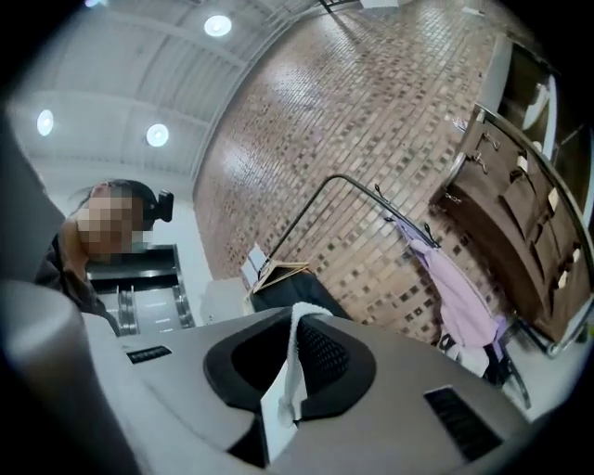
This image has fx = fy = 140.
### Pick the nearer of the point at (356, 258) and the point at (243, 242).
point at (356, 258)

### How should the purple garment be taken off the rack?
Lift its hanger off gently.

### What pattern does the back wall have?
Rows of bricks in mixed shades.

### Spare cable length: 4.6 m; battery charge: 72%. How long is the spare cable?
4.6 m

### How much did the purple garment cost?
Can't tell from the photo.

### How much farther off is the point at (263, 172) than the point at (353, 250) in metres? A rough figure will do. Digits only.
0.6

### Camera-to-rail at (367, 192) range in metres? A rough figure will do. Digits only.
0.6

